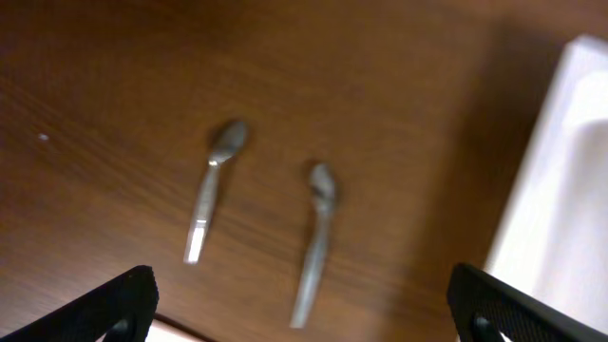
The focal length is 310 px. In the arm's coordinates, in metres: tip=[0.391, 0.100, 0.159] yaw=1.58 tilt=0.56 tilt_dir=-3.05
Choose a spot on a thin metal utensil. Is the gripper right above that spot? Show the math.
Thin metal utensil: at (231, 142)
Going straight down, the gripper lands at: (312, 231)
Error right in the picture: about -0.072 m
Error up in the picture: about 0.077 m
Picture right, in the arm's axes = (cos(yaw), sin(yaw)) = (cos(1.58), sin(1.58)) = (-0.009, 1.000)
Picture up, in the arm's axes = (-sin(yaw), cos(yaw)) = (-1.000, -0.009)
Move = error right * picture right + error up * picture up = -0.072 * (-0.009, 1.000) + 0.077 * (-1.000, -0.009) = (-0.076, -0.073) m
Goal = tip + move = (0.391, 0.100) + (-0.076, -0.073) = (0.315, 0.027) m
Distance to move = sqrt((-0.076)^2 + (-0.073)^2) = 0.105 m
Lined up (within 0.02 m)? 0.105 >= 0.02, so no
